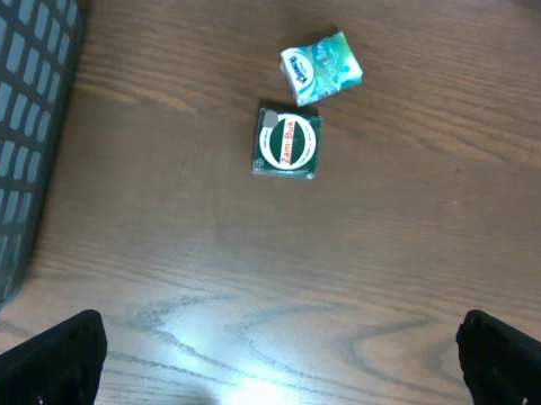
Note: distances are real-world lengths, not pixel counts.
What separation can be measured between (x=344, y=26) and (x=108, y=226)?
0.328 metres

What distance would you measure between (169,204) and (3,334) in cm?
20.0

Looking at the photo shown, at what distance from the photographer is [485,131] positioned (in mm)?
403

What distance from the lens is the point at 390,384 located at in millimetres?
376

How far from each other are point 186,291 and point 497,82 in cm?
41.4

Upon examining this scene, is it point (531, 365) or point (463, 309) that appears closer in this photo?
point (531, 365)

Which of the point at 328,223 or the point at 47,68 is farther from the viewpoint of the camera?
the point at 328,223

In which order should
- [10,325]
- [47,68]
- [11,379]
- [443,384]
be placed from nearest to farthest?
[11,379] < [47,68] < [10,325] < [443,384]

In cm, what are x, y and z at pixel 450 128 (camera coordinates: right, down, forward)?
(20.0, -8.2, 40.0)

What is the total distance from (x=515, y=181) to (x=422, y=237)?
12.9cm

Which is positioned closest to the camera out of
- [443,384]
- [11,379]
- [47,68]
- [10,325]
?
[11,379]

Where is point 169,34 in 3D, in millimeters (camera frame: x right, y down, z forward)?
(-106, -177, 386)

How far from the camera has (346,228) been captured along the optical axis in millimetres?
384

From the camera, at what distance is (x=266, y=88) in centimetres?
38.9

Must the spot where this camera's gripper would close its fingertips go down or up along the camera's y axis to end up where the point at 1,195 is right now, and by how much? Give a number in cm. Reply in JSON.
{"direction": "up", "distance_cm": 3.9}

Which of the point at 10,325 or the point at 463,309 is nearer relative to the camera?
the point at 10,325

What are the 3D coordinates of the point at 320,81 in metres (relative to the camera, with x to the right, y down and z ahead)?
(0.049, -0.119, 0.358)

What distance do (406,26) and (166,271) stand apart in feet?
1.224

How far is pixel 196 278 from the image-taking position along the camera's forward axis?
0.370 m

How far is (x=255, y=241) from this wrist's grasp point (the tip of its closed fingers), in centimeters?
28.2

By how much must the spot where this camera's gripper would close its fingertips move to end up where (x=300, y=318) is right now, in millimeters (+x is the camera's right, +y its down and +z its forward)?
(29, 86, 279)

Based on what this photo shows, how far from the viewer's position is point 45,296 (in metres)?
0.359

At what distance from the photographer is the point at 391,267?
385 mm

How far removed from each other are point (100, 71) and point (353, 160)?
278 mm

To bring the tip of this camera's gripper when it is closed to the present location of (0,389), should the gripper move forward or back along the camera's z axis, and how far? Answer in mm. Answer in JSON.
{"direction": "back", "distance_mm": 32}

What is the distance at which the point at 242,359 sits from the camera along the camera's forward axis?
368 millimetres

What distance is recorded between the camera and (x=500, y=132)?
0.404 metres
